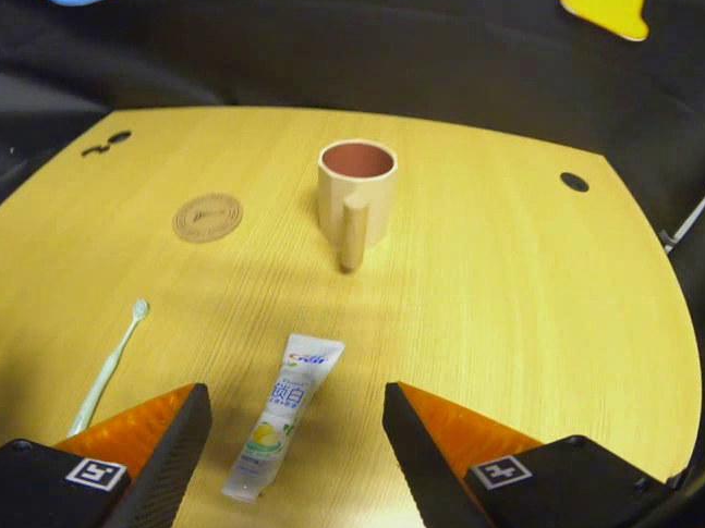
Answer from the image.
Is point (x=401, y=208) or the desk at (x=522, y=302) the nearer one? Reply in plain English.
Looking at point (x=401, y=208) and the desk at (x=522, y=302), the camera sits closer to the desk at (x=522, y=302).
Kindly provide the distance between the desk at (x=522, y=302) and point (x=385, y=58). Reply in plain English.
The distance separating the desk at (x=522, y=302) and point (x=385, y=58) is roughly 0.461 metres.
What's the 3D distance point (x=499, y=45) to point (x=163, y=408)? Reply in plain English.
Point (x=163, y=408) lies at a distance from point (x=499, y=45) of about 0.627 metres.
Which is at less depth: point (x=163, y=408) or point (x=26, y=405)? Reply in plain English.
In the depth comparison of point (x=163, y=408) and point (x=26, y=405), the closer one is point (x=163, y=408).
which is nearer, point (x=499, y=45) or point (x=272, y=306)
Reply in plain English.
In the comparison between point (x=499, y=45) and point (x=272, y=306), the closer to the camera is point (x=272, y=306).
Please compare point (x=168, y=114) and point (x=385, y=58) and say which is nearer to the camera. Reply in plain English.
From the camera's viewpoint, the closer of point (x=168, y=114) and point (x=385, y=58) is point (x=385, y=58).
